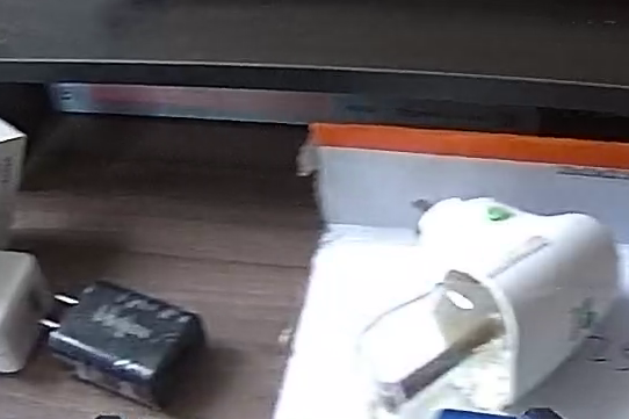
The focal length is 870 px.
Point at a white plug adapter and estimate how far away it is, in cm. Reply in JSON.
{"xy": [530, 291], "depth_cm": 24.8}
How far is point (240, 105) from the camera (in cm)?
38.8
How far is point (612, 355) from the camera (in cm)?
28.5
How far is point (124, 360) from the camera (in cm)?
28.4
